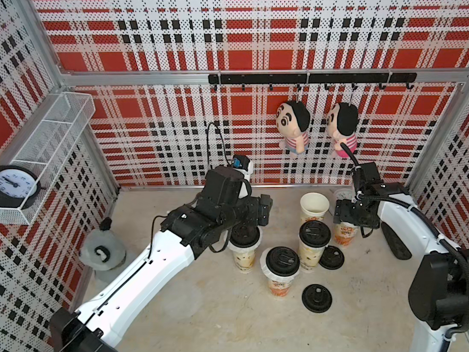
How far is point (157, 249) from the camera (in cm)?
49.0
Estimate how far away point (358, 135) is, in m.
1.113
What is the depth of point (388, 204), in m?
0.649
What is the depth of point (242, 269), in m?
0.979
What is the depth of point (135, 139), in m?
1.109
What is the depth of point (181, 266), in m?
0.504
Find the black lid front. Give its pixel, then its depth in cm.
(317, 298), 92.6 cm
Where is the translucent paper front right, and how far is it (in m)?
(267, 271), 0.809 m
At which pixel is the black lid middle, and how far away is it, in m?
(282, 260), 0.811 m
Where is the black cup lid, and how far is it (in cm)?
(245, 234), 86.3 cm
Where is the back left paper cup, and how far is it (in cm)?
(313, 204), 97.7 cm
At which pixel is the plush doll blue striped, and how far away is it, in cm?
(292, 124), 93.3 cm
